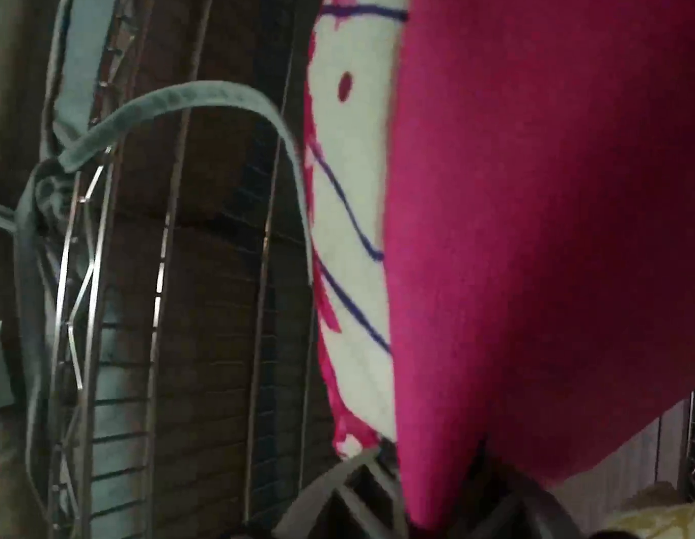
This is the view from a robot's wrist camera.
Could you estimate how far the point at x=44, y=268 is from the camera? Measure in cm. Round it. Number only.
24

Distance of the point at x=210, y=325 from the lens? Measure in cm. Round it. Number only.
34

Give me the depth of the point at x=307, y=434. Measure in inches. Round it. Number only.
17

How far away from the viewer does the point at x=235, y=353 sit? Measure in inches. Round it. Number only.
14

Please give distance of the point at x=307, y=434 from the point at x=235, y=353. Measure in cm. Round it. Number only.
12

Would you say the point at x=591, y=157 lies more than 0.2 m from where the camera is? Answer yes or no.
No.

